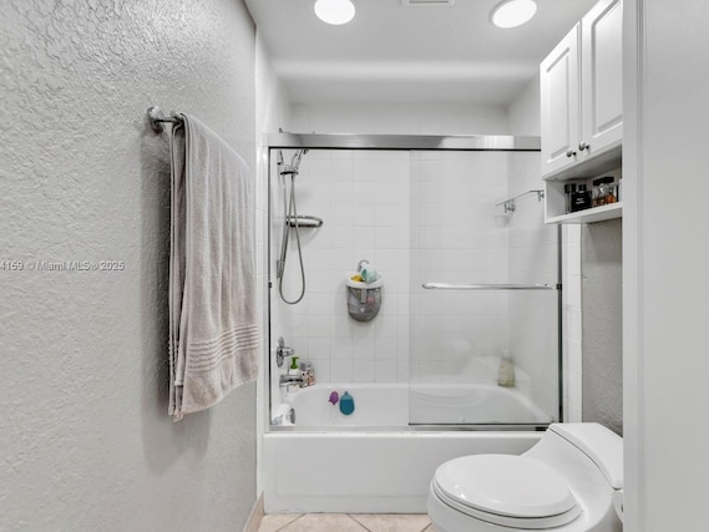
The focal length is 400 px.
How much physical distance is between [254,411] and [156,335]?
965mm

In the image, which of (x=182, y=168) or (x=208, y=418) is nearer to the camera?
(x=182, y=168)

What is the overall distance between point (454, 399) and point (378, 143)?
4.37 feet

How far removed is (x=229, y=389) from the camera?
3.70ft

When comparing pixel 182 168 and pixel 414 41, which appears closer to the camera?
pixel 182 168

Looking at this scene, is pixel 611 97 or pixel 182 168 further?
pixel 611 97

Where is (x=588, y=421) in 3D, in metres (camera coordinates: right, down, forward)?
(1.04, 0.69, 1.75)

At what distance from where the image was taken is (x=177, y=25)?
1.07 m

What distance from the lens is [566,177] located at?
1.63 meters

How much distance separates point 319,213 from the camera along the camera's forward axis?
2.67m

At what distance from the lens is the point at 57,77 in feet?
2.14

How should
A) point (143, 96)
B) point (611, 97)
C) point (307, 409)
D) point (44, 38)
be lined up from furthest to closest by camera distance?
point (307, 409) → point (611, 97) → point (143, 96) → point (44, 38)

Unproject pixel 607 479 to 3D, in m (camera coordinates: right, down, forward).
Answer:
(0.82, 0.69, 1.27)

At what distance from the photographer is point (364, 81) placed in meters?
2.43

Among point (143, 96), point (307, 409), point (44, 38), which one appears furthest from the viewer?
point (307, 409)

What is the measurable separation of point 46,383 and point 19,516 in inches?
7.3

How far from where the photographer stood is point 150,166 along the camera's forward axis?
0.93 meters

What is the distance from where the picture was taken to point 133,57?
2.84 feet

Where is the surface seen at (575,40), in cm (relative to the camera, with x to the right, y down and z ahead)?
(78, -80, 140)

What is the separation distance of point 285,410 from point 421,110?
212 cm

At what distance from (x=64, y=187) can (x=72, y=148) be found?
0.07 metres

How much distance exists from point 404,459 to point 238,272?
125cm

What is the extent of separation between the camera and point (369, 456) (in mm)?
1877
